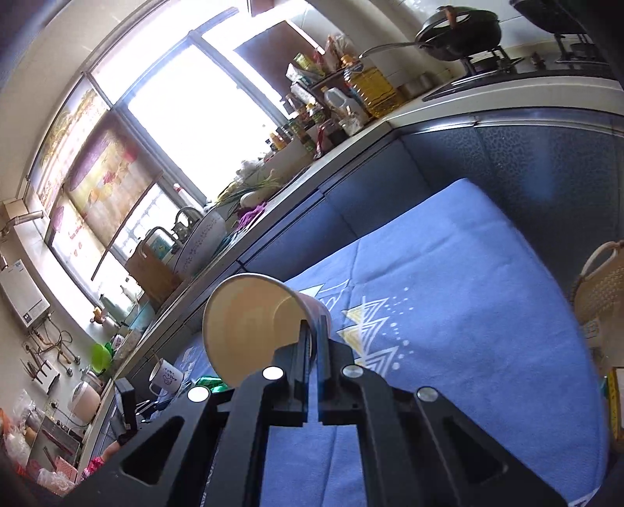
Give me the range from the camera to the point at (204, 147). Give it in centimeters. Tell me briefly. Depth: 121.2 centimeters.
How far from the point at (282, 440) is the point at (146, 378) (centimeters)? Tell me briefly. Looks like 117.4 centimeters.
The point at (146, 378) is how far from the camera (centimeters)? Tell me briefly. 94.6 centimeters from the camera.
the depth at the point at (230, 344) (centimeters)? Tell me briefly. The point at (230, 344) sits about 13.2 centimeters away.
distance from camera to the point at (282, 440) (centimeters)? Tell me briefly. The depth is 24.8 centimeters.
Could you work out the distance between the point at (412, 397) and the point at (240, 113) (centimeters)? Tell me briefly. approx 151.9 centimeters
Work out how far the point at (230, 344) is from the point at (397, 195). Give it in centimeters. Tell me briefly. Straight line: 85.9 centimeters.
